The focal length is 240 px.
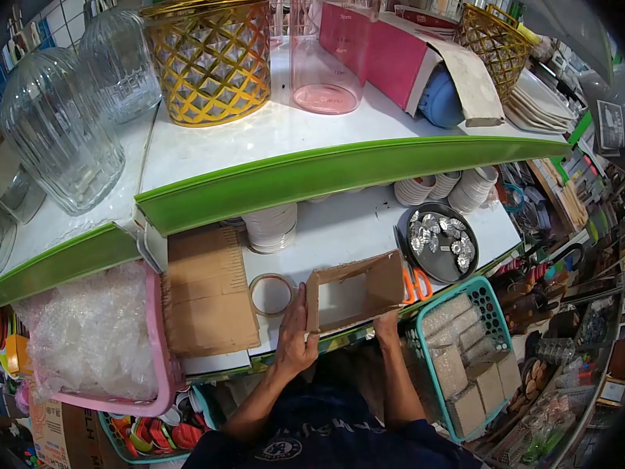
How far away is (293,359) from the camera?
35.2 cm

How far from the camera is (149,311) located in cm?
28.1

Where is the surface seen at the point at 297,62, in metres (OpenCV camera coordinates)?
(-0.015, -0.207, 0.234)

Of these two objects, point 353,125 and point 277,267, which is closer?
point 353,125

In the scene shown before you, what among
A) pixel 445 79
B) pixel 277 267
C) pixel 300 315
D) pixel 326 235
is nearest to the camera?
pixel 445 79

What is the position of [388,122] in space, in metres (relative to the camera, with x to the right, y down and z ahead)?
(0.066, -0.096, 0.182)

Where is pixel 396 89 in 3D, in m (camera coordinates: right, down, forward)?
(0.082, -0.137, 0.188)

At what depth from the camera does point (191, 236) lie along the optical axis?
0.43m

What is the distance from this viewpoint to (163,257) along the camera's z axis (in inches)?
5.89

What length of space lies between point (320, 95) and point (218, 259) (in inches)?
12.61

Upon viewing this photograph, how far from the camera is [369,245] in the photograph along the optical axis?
527 millimetres

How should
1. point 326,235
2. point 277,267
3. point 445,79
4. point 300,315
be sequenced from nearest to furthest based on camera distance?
point 445,79 < point 300,315 < point 277,267 < point 326,235

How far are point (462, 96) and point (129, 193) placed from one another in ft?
0.83

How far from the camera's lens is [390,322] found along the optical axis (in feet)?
1.26

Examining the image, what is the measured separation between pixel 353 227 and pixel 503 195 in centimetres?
106.7

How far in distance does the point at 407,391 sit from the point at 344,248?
33.4 centimetres

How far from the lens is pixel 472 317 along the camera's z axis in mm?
606

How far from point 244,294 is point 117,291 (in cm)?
26.2

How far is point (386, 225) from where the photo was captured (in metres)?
0.56

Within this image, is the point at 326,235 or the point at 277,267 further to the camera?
the point at 326,235

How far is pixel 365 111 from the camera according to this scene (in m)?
0.19

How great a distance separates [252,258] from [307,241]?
125mm
